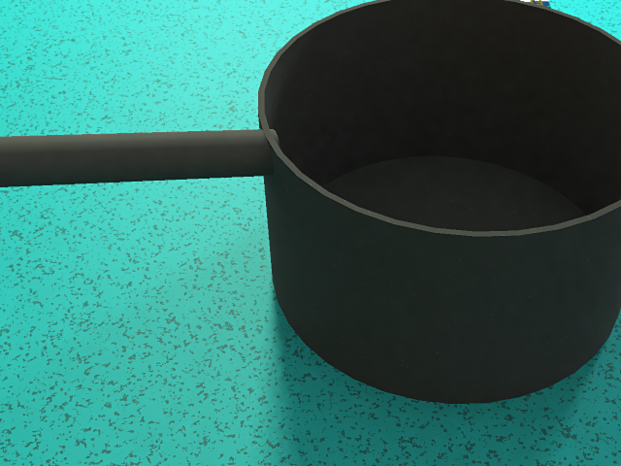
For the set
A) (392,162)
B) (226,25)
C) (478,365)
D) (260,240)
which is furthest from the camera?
(226,25)

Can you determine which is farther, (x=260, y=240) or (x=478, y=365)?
(x=260, y=240)

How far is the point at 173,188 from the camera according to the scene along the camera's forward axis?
24.37 inches

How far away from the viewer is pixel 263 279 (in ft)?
1.84

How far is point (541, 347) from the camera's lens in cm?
47.6

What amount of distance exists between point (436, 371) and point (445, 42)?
0.20m

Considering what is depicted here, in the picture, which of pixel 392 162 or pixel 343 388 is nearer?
pixel 343 388

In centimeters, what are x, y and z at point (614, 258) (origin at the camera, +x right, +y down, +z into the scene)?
(13.8, 1.2, 45.8)

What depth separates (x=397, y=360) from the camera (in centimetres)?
48.2

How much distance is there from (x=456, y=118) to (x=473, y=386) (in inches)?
7.54

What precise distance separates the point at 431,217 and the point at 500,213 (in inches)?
1.61

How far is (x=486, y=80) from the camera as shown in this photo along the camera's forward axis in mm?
592

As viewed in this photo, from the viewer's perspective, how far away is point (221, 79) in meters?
0.71

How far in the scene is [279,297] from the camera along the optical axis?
539 millimetres

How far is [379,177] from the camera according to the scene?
2.031 ft

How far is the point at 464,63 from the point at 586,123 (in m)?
0.08

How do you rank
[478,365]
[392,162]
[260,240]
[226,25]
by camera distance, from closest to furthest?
[478,365] → [260,240] → [392,162] → [226,25]

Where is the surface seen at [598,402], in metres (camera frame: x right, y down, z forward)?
(0.141, 0.083, 0.496)

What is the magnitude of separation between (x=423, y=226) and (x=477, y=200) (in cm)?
19.0

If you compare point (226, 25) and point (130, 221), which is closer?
point (130, 221)

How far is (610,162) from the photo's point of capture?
55.5 cm

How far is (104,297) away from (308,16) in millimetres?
313

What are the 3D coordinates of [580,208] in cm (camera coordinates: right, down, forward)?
(15.9, -1.5, 59.5)
